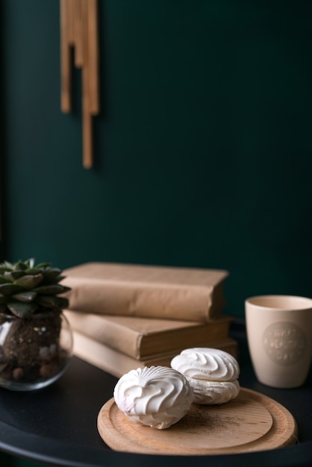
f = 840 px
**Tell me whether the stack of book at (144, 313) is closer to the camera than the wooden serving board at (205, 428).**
Nope

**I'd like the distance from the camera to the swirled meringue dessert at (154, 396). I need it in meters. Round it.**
About 0.71 m

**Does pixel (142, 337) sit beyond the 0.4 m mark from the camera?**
Yep

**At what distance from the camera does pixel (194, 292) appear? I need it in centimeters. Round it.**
About 90 cm

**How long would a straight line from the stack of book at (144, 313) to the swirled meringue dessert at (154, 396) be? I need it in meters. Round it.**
About 0.22 m

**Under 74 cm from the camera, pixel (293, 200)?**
Nope

